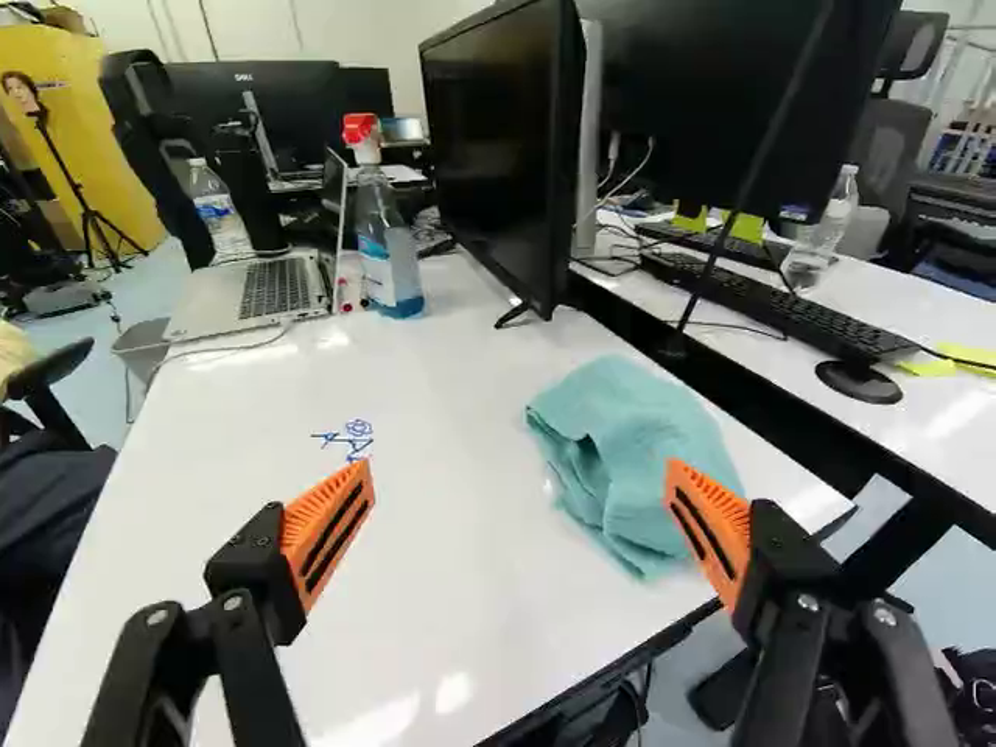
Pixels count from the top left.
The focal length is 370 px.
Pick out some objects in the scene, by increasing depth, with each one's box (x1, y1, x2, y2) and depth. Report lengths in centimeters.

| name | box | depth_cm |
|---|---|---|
| teal cloth | [526, 356, 744, 580] | 30.0 |
| black monitor | [420, 0, 584, 319] | 45.3 |
| yellow sticky note | [895, 358, 957, 377] | 46.9 |
| black keyboard | [641, 252, 921, 363] | 47.8 |
| clear plastic bottle | [344, 114, 425, 317] | 54.8 |
| black monitor | [577, 0, 900, 221] | 54.8 |
| clear plastic bottle | [781, 165, 859, 289] | 61.1 |
| yellow sticky note | [722, 210, 764, 246] | 62.4 |
| silver laptop | [163, 148, 349, 342] | 63.5 |
| black keyboard | [238, 257, 311, 319] | 66.4 |
| black keyboard | [635, 224, 791, 269] | 67.2 |
| yellow sticky note | [672, 205, 708, 233] | 68.9 |
| gray trash bin | [112, 317, 170, 388] | 130.8 |
| black monitor | [165, 61, 394, 170] | 133.2 |

